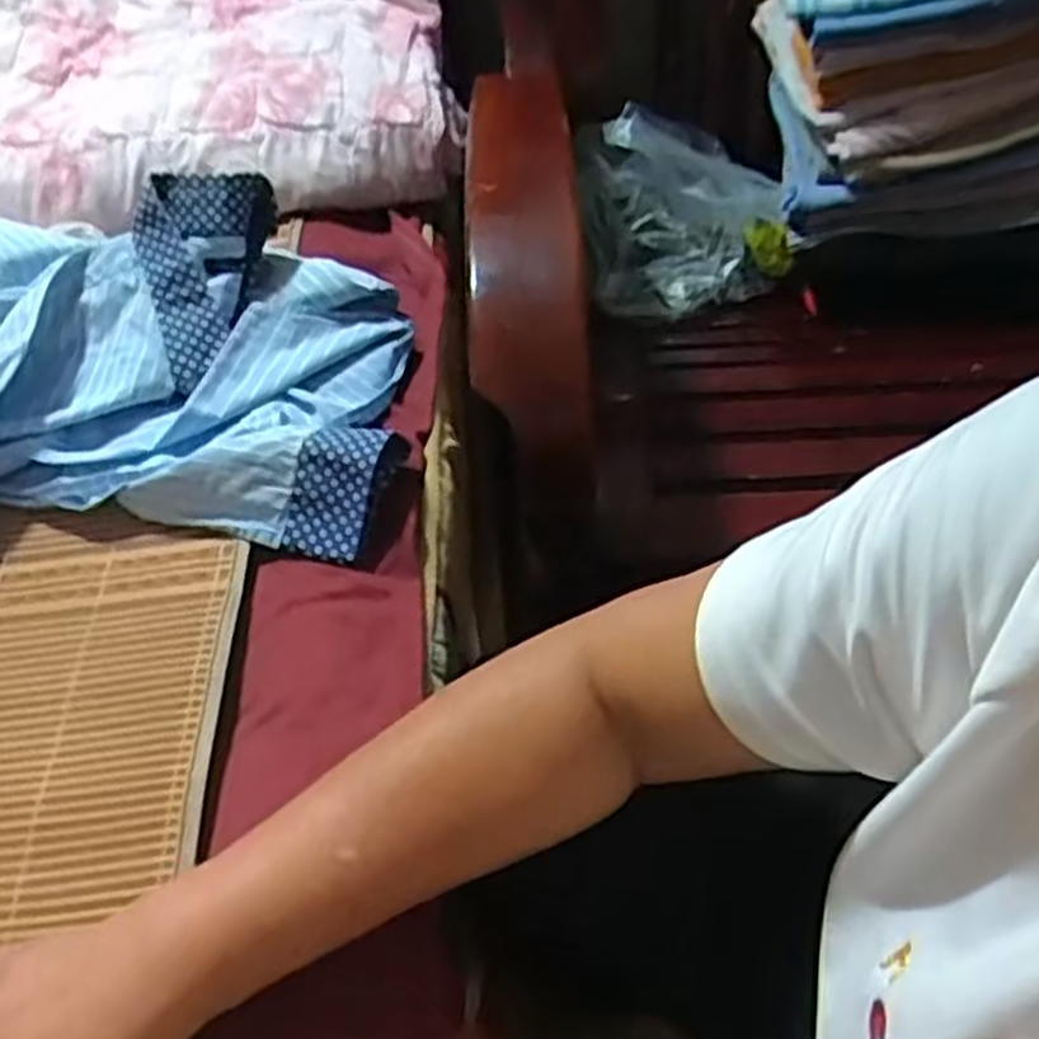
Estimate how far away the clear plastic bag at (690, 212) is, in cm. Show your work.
Opposite edges: (635, 102), (635, 319)
True size ≈ 20.3 cm
Size in pixels = 319 - 102 = 217 px
Focal length ≈ 1010 px
Distance from the camera = focal length · true size / size in pixels = 1010 · 20.3 / 217 = 94.5 cm
